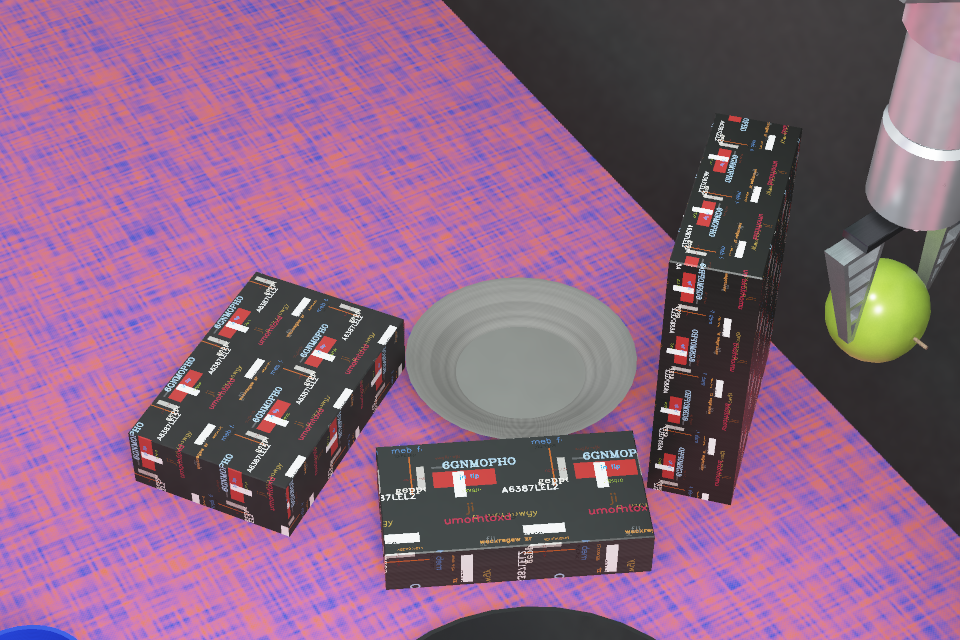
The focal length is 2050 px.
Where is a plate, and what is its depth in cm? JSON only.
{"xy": [521, 358], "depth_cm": 150.8}
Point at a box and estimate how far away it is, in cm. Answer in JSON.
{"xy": [269, 402], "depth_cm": 140.9}
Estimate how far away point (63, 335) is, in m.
1.53
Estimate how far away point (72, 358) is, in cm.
150.9
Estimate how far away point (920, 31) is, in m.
1.08
